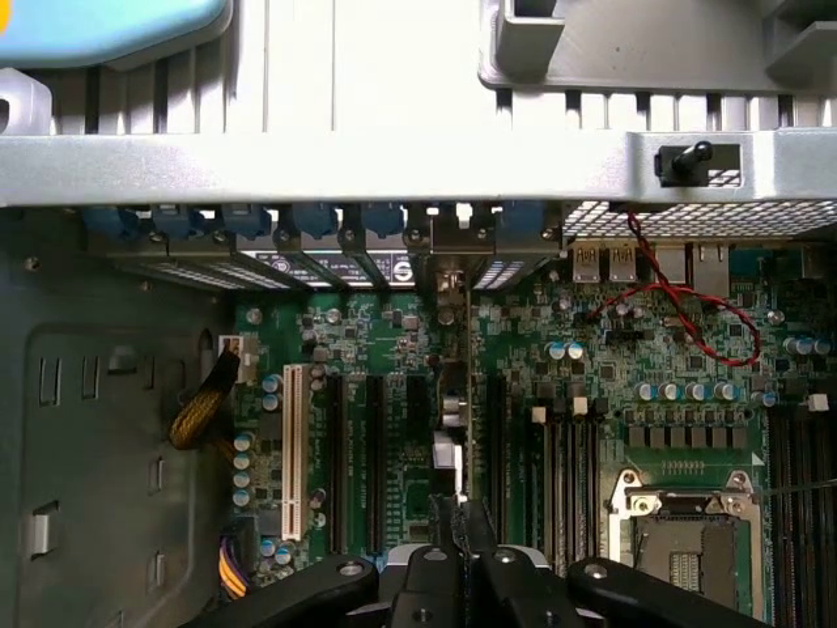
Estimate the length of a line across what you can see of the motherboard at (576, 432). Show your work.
Real span ≈ 29.5 cm
Edge pixels: (236, 430), (815, 435)
Apparent span = √((815 - 236)² + (435 - 430)²) = 579 px
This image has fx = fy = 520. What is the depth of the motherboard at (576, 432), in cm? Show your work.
Distance from the camera = focal length × real span / apparent span = 520 × 29.5 / 579 = 26.5 cm
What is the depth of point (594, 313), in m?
0.243
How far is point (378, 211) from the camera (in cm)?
14.7
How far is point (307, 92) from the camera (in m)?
0.295
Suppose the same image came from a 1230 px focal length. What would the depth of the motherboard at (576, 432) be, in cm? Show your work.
Distance from the camera = focal length × real span / apparent span = 1230 × 29.5 / 579 = 62.7 cm
